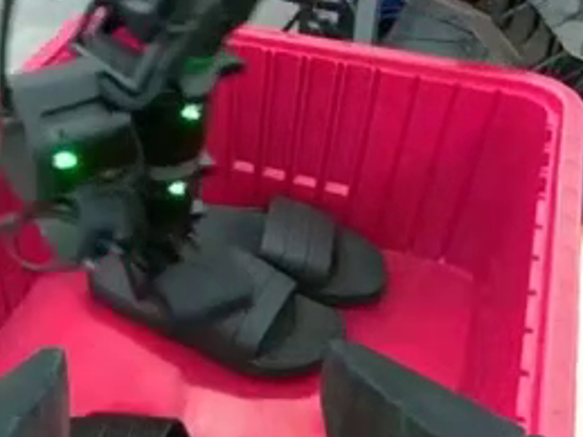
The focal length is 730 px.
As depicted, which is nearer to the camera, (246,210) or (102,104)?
(102,104)

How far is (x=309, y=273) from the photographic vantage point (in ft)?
2.176

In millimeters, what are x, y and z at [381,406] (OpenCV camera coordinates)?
(10, 22, 88)

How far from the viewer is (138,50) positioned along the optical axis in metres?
0.411

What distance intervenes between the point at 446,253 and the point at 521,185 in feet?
0.376

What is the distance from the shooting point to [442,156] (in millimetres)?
650

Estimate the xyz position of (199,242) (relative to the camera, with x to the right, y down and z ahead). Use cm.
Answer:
(-6.6, 1.7, 51.4)

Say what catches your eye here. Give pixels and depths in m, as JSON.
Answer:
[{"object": "bin", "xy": [187, 393], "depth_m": 0.606}]

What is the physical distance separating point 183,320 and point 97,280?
0.617 ft

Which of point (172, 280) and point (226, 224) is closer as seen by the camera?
point (172, 280)

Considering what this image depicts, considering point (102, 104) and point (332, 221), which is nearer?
point (102, 104)

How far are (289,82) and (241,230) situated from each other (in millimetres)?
146

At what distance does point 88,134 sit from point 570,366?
273 mm

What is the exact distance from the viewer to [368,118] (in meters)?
0.656

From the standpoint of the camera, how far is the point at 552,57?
67.7cm

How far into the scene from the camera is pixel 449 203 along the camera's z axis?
672 millimetres

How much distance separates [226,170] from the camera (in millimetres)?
743

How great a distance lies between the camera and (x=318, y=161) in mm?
698
